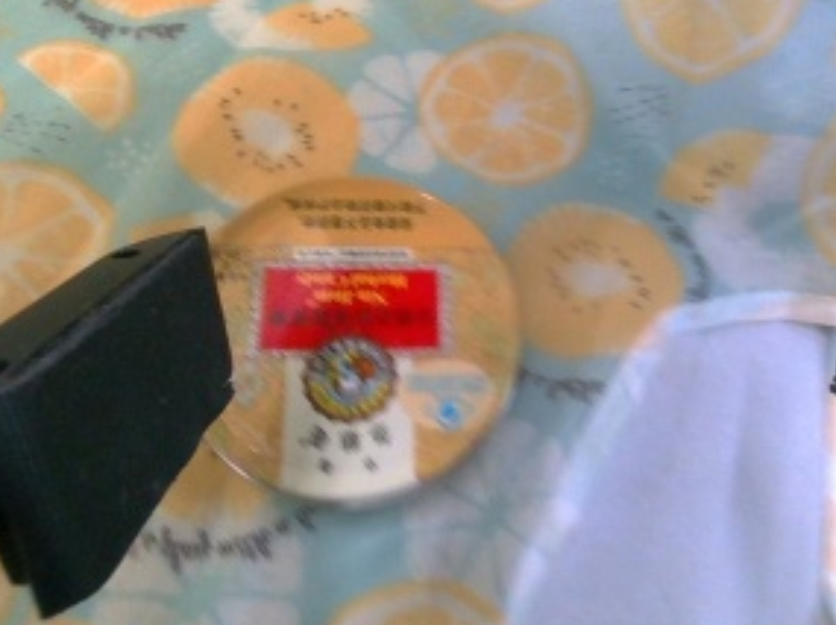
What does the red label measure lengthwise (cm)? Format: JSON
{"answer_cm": 3.6}

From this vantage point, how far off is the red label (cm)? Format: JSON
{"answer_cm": 13.2}

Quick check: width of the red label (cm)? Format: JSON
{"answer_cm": 1.4}

